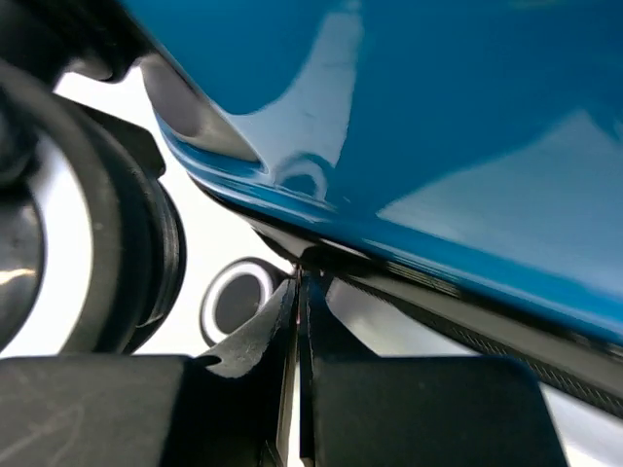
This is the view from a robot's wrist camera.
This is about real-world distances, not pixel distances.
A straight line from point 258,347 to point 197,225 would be 231mm long.
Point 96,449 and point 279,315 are 75mm apart.
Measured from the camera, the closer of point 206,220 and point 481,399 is point 481,399.
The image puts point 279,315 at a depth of 104mm.
